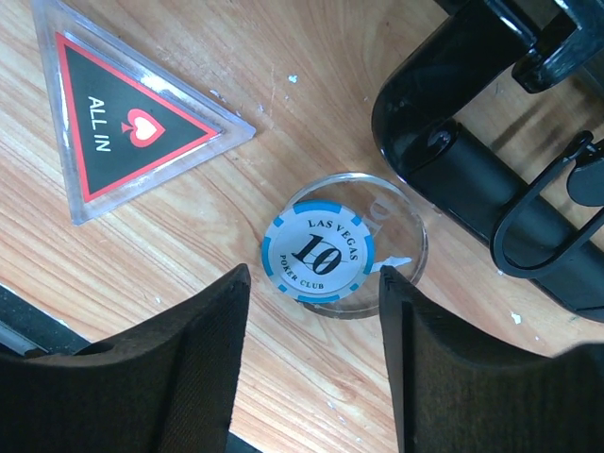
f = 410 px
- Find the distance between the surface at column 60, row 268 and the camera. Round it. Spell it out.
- Seventeen centimetres.
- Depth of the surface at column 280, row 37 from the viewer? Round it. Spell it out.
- Thirteen centimetres.
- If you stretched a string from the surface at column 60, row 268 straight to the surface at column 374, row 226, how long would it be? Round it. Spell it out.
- Twelve centimetres.
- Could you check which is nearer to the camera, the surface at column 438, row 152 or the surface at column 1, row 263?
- The surface at column 438, row 152.
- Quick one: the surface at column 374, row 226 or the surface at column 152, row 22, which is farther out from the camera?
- The surface at column 374, row 226.
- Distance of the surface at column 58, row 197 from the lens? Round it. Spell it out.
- Fifteen centimetres.
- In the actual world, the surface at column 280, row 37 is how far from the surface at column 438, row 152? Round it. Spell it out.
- Six centimetres.
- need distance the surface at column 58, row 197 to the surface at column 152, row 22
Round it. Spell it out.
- Seven centimetres.
